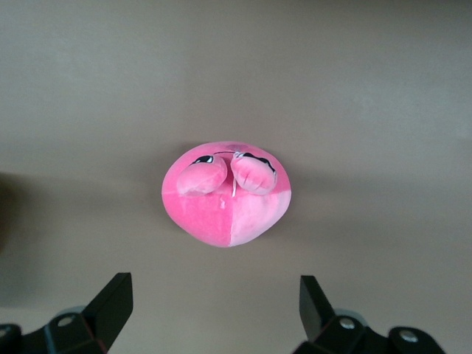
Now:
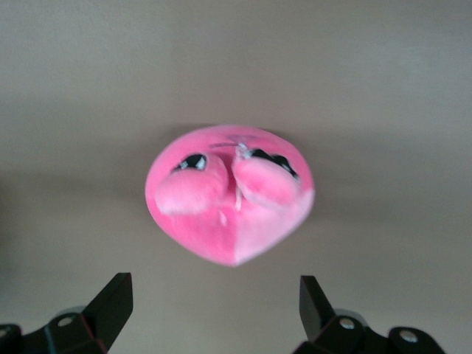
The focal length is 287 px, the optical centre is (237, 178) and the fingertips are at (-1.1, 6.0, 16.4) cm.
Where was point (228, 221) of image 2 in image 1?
[227, 206]
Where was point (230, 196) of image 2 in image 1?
[228, 187]
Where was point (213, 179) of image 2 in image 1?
[218, 169]
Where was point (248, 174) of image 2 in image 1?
[241, 166]
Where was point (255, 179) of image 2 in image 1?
[245, 169]
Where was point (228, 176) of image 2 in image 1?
[227, 171]
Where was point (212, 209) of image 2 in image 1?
[215, 195]
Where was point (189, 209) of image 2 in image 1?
[201, 189]
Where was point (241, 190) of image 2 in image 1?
[236, 179]
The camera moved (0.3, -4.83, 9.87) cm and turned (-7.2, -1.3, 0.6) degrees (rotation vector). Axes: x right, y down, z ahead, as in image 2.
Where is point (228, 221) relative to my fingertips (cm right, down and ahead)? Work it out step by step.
In image 1: (227, 206)
Lens distortion: small
Corrected for the turn = (227, 206) rotated by (7.2, 1.3, -0.6) degrees = (234, 170)
Disparity in y = 170 − 221 = -51 px
Pixels from centre = 170 − 178 = -8 px
Depth = (focal length × move down − pixels from centre × move ahead) ÷ disparity = (287 × (-4.83) − (-8) × 9.87) ÷ (-51) = (-1386.21 − (-78.96)) ÷ (-51) = -1307.25 ÷ (-51) = 25.6 cm
Right of the camera = (x − centre x) × depth ÷ focal length = (228 − 237) × 25.6 ÷ 287 = -0.8 cm
Down from the camera = (y − centre y) × depth ÷ focal length = (221 − 178) × 25.6 ÷ 287 = 3.8 cm
From the fingertips = (right, down, depth) − fingertips = (-0.8, 3.8, 25.6) − (-1.1, 6.0, 16.4) = (0.3, -2.2, 9.2) cm
Between the fingers? no
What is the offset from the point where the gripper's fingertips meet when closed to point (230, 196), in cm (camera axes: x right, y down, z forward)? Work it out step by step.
In image 1: (228, 187)
Lens distortion: small
Corrected for the turn = (228, 187) rotated by (7.2, 1.3, -0.6) degrees = (234, 151)
Disparity in y = 151 − 196 = -45 px
Pixels from centre = 151 − 178 = -27 px
Depth = (focal length × move down − pixels from centre × move ahead) ÷ disparity = (287 × (-4.83) − (-27) × 9.87) ÷ (-45) = (-1386.21 − (-266.49)) ÷ (-45) = -1119.72 ÷ (-45) = 24.9 cm
Right of the camera = (x − centre x) × depth ÷ focal length = (230 − 237) × 24.9 ÷ 287 = -0.6 cm
Down from the camera = (y − centre y) × depth ÷ focal length = (196 − 178) × 24.9 ÷ 287 = 1.6 cm
From the fingertips = (right, down, depth) − fingertips = (-0.6, 1.6, 24.9) − (-1.1, 6.0, 16.4) = (0.5, -4.4, 8.5) cm
Between the fingers? no
